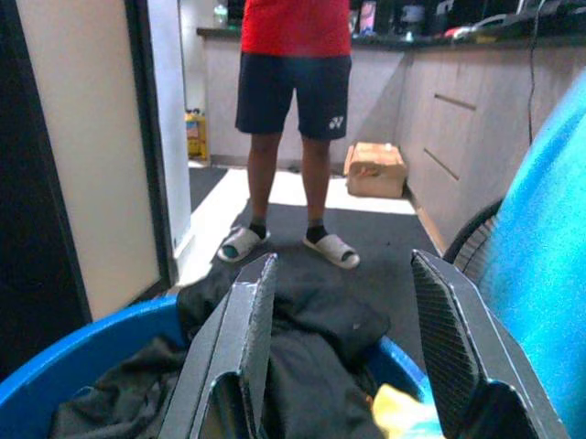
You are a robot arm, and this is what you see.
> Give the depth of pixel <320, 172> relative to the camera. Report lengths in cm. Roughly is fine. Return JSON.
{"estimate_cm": 138}
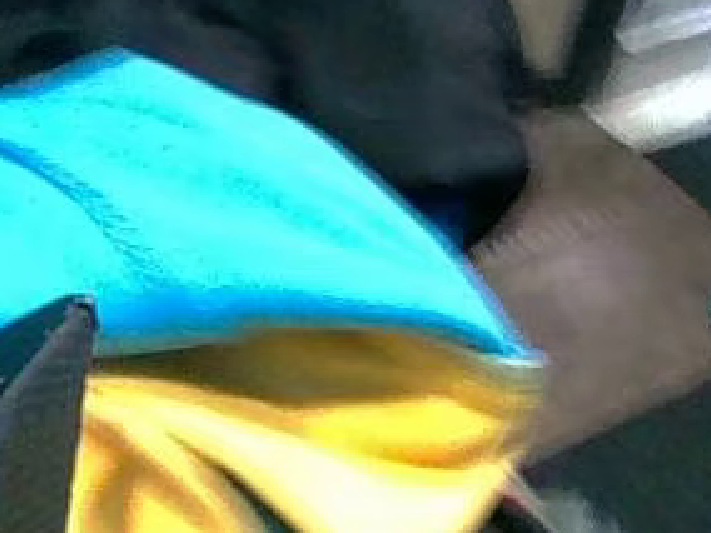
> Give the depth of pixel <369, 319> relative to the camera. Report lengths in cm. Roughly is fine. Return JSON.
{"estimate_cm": 17}
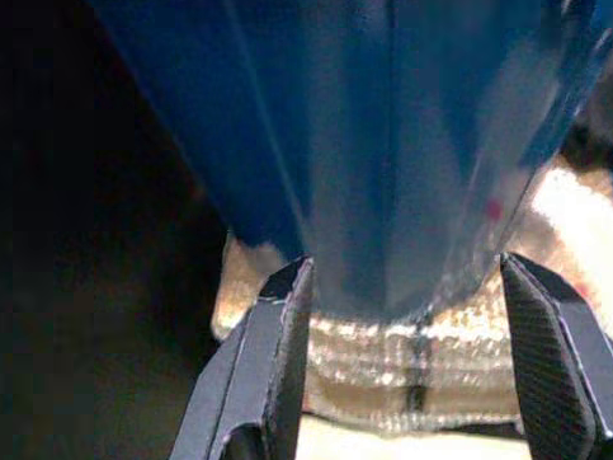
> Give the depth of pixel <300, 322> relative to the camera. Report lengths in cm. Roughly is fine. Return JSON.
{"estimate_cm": 10}
